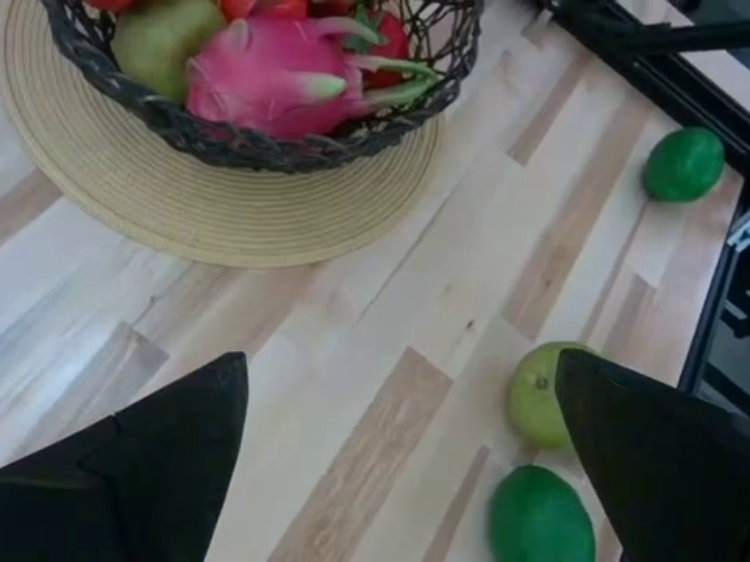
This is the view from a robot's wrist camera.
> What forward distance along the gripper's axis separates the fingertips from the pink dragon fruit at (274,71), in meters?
0.233 m
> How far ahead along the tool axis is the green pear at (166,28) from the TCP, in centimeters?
26.9 cm
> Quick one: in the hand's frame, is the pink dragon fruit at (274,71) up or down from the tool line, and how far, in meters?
up by 0.074 m
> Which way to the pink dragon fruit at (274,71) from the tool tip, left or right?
left
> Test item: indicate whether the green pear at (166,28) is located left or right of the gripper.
left
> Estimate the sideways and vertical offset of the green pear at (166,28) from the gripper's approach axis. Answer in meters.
left by 0.136 m, then up by 0.102 m
